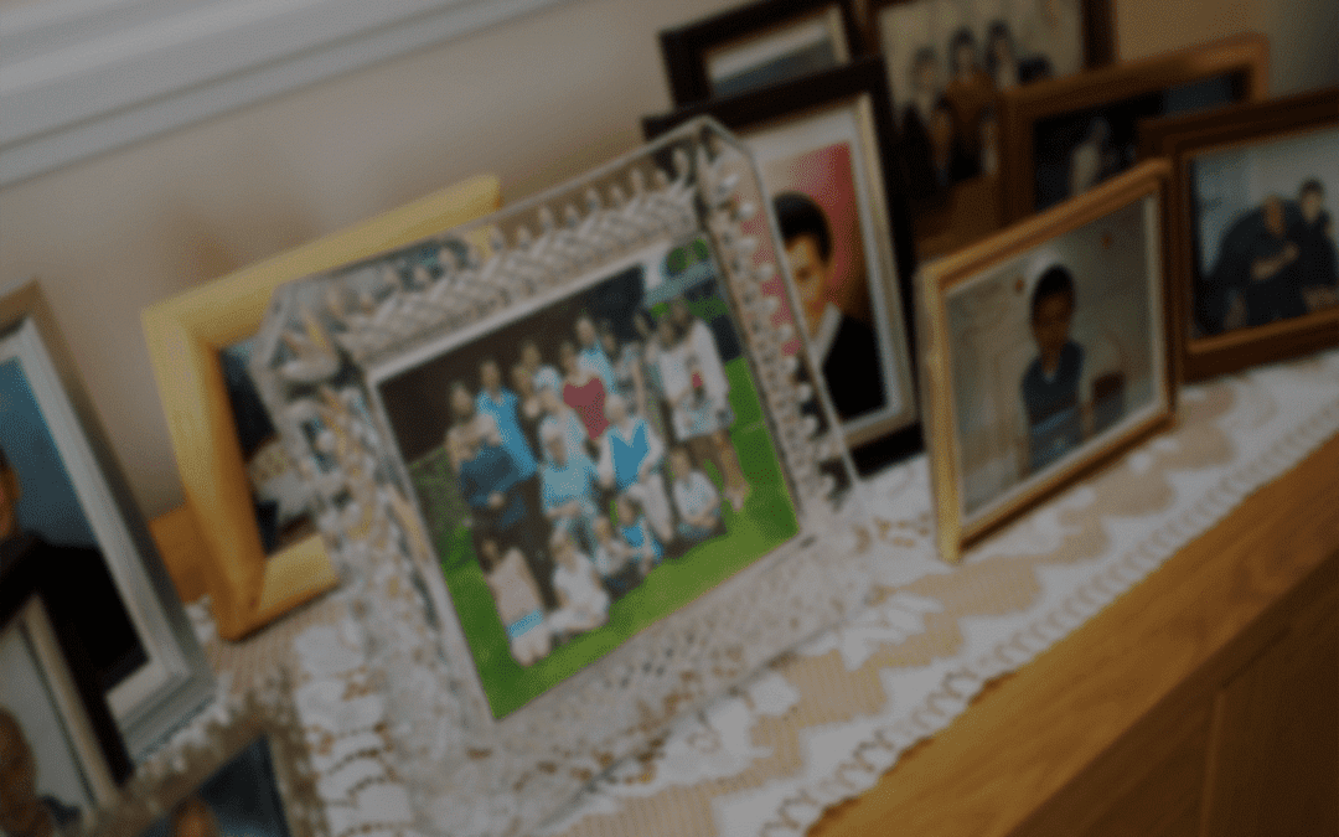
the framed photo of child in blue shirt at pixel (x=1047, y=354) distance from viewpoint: 62.7 centimeters
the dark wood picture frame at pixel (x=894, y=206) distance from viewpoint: 64.1 centimeters
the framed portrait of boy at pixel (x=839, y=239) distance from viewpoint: 63.9 centimeters
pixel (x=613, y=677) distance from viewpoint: 53.4 centimeters
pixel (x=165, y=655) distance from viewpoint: 55.8 centimeters
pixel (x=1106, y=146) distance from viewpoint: 72.6 centimeters
